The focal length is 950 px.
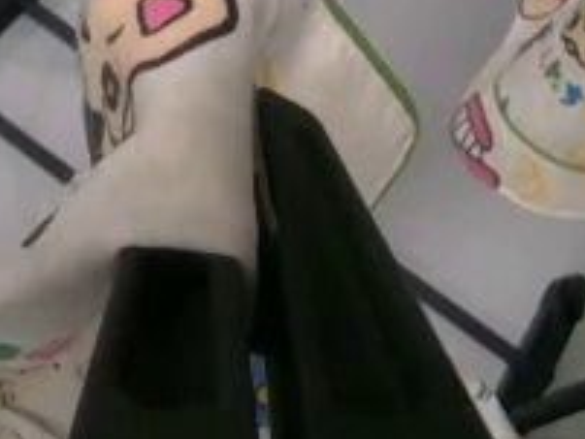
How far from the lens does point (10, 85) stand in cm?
101.8

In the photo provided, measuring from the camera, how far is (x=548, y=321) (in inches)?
42.22

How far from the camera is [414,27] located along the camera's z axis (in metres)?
1.21

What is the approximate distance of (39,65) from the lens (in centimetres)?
103.9

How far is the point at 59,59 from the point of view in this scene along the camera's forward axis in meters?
1.05

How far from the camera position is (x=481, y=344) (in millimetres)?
1062

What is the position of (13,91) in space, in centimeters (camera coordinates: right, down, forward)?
(-31.5, -14.4, 101.6)

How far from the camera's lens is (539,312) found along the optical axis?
3.583 feet

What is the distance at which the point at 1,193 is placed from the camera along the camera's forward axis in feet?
3.17

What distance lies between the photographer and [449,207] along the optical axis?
112.1 centimetres
